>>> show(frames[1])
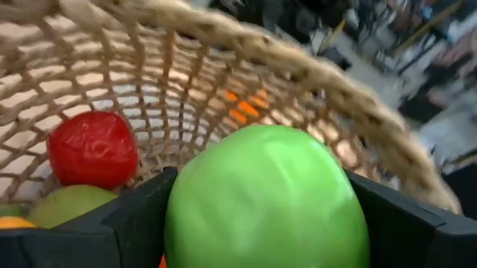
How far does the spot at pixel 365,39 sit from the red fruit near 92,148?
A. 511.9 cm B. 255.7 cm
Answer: A
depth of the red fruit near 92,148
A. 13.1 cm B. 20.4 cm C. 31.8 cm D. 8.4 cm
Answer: B
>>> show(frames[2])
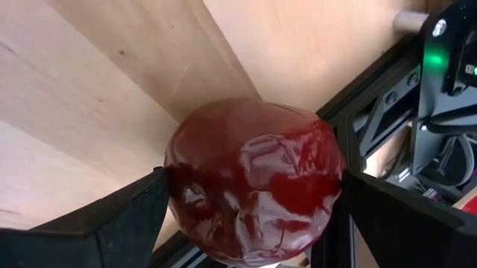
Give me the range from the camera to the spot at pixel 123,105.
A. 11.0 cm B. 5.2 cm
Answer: A
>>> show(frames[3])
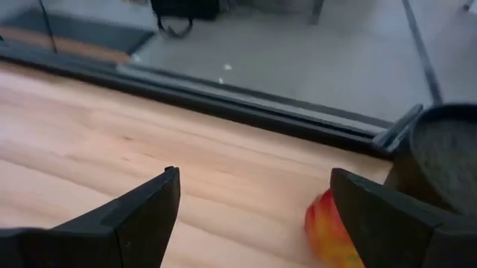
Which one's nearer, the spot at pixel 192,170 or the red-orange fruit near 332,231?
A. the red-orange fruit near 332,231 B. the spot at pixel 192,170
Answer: A
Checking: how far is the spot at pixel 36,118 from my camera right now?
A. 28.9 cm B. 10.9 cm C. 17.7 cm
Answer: A
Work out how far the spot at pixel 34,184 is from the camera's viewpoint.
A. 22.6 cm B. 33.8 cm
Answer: A
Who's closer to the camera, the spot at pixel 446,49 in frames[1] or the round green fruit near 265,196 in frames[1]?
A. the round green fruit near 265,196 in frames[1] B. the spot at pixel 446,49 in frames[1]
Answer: A
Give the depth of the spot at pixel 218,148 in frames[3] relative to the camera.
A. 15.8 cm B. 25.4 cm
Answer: B
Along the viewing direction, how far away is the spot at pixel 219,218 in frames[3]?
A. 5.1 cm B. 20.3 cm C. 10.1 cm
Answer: B
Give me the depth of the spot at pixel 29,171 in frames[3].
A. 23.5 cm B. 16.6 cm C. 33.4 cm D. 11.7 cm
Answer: A
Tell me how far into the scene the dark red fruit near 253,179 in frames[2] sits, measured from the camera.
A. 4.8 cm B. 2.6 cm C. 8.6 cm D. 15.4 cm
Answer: C
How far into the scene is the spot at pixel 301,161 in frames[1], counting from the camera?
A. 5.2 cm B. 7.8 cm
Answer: B
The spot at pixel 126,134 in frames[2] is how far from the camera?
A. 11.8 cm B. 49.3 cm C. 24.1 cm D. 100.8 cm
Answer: A
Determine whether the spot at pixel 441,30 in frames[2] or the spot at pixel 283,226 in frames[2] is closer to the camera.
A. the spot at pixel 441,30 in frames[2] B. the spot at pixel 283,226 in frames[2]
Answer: B
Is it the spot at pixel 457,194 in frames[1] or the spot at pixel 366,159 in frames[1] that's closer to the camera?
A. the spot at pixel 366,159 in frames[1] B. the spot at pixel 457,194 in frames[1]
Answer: A
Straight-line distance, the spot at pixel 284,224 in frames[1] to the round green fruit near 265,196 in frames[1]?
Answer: 0.9 cm.
